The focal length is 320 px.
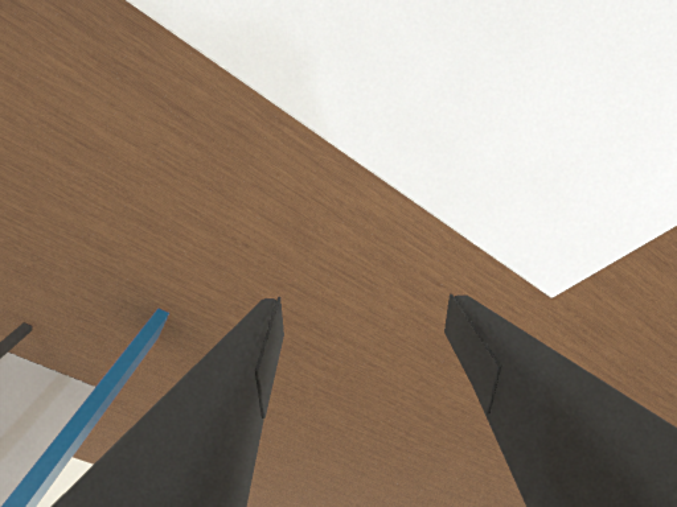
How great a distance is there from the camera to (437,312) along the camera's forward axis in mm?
1197

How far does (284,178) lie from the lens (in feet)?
3.116

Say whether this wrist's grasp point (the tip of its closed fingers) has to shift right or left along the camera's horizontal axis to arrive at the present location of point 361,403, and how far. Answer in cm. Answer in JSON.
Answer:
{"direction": "right", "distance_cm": 11.4}

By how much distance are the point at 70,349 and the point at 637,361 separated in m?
2.699

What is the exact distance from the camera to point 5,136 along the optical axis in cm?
99.8

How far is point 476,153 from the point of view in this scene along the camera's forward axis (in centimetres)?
18.7

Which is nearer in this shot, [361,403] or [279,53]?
[279,53]

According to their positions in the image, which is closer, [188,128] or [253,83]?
[253,83]

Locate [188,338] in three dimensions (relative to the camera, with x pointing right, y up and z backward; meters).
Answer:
(-0.730, -0.415, -1.545)

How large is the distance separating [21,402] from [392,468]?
2.274 meters

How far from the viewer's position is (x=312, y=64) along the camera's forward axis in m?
0.170

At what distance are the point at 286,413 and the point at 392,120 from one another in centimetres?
201.9

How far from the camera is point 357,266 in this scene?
1.115m

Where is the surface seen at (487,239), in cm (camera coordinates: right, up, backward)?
(10.3, 1.0, -22.1)

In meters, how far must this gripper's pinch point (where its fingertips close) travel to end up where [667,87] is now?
0.188

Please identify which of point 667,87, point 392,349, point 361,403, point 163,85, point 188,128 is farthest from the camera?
point 361,403

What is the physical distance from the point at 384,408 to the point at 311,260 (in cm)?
103.1

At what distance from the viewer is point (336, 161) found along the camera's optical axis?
0.894 m

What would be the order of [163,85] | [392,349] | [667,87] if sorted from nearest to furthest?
[667,87] → [163,85] → [392,349]

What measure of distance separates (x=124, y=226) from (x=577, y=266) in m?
1.334

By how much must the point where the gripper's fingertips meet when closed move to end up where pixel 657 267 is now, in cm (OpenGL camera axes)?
(94.9, -2.0, -84.1)

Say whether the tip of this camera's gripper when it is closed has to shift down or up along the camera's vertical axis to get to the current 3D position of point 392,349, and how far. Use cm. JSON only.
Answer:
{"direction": "down", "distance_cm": 39.2}

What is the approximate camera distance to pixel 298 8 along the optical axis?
157 millimetres

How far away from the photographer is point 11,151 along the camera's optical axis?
1028 mm

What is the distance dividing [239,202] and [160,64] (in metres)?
0.407

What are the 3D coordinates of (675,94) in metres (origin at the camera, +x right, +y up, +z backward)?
(0.166, 0.078, -0.156)
